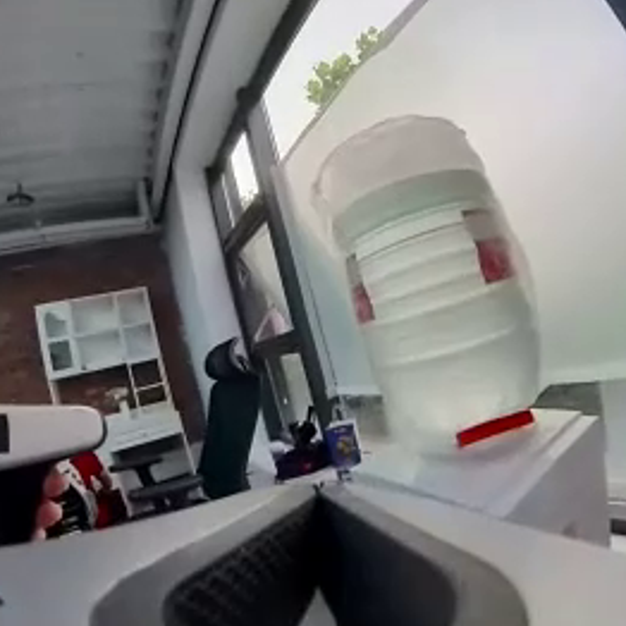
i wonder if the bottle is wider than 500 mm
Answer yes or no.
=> no
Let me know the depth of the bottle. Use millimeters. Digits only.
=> 430
